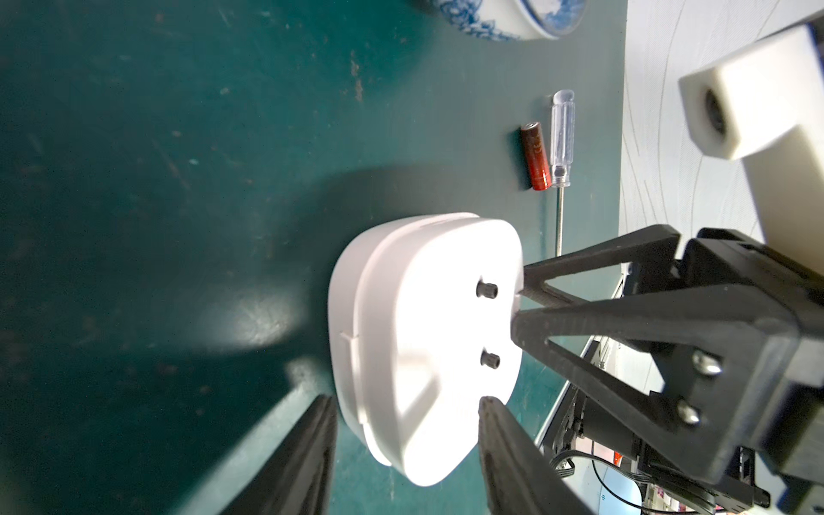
In this image, how far are the gripper's fingertips from the screwdriver? Roughly is fine. Write numbers in words. Twenty-five centimetres.
How much more must the gripper move forward for its fingers to be level with the red battery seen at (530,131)? Roughly is fine. Write numbers in words. Fifteen centimetres.
Gripper-to-red battery alignment offset, please. Roughly is fine. Write numbers in words. Right by nine centimetres / up by seven centimetres.
